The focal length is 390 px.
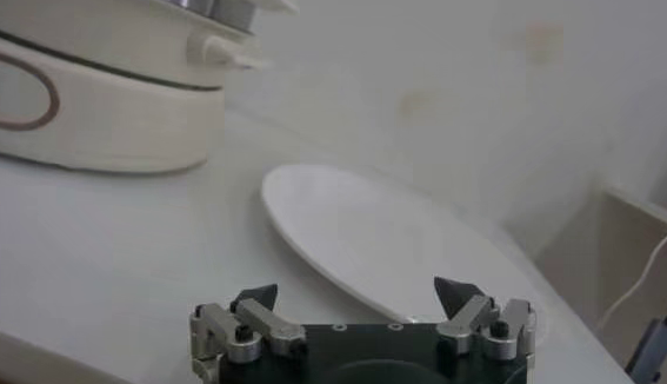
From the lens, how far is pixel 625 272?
29.33 inches

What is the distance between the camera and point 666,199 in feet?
2.37

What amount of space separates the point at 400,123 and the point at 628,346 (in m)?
0.64

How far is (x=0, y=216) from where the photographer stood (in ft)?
0.80

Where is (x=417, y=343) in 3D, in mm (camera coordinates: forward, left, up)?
(151, -33, -60)

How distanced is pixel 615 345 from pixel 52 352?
0.95 m

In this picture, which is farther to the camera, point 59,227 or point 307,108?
point 307,108

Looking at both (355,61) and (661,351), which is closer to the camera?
(661,351)

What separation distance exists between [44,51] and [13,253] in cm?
14.2

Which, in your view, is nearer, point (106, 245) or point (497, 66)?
point (106, 245)

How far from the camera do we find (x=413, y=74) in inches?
27.55

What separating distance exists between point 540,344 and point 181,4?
0.43 metres

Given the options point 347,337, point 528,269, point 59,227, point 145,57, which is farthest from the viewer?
point 528,269

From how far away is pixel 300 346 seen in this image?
0.477 feet

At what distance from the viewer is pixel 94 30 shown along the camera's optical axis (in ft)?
0.90

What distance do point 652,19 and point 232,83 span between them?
739mm

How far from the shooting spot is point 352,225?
1.417 ft

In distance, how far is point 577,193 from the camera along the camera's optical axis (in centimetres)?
73.5

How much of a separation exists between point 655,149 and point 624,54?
0.613ft

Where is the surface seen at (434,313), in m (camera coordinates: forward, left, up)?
(0.314, -0.083, -0.100)

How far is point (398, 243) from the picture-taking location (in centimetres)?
43.8

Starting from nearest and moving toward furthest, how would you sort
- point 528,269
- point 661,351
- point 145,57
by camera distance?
1. point 145,57
2. point 661,351
3. point 528,269

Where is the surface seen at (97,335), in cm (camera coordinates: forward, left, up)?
(19.2, 11.8, -7.1)
